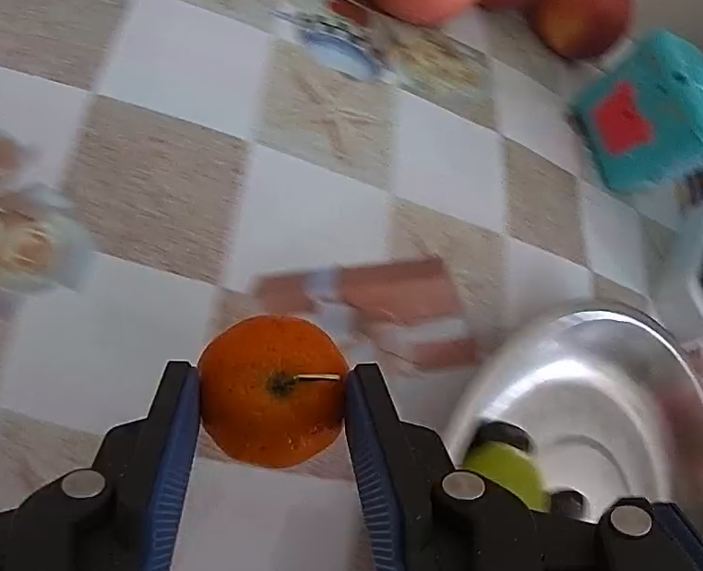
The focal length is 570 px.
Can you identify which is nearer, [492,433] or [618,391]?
[492,433]

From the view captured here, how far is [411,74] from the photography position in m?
0.273

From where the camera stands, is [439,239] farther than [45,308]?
Yes

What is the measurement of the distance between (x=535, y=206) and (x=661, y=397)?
0.130m

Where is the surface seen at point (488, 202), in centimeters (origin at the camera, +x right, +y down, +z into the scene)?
(6.8, -3.9, 27.2)

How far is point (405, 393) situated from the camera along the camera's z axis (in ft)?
0.725

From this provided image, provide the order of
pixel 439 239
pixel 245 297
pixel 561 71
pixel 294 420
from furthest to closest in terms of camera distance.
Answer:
pixel 561 71 → pixel 439 239 → pixel 245 297 → pixel 294 420

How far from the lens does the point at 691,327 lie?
319 millimetres

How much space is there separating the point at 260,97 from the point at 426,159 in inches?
3.29

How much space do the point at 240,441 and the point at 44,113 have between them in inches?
5.66

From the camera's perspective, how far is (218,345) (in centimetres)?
12.4

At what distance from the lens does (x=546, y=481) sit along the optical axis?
244mm

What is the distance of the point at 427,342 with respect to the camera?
9.14 inches

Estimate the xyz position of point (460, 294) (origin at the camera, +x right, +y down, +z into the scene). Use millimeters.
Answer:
(48, 5, 247)

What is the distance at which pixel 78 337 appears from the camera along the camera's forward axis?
0.555 feet

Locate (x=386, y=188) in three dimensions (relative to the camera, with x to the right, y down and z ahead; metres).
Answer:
(0.015, -0.041, 0.243)

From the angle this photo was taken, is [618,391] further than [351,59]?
Yes

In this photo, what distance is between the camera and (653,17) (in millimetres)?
410

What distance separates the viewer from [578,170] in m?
0.322

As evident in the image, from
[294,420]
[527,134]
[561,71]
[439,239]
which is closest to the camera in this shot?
[294,420]

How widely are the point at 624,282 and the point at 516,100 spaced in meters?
0.126

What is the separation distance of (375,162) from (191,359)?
118 millimetres

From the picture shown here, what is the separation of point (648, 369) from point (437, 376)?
0.437 ft
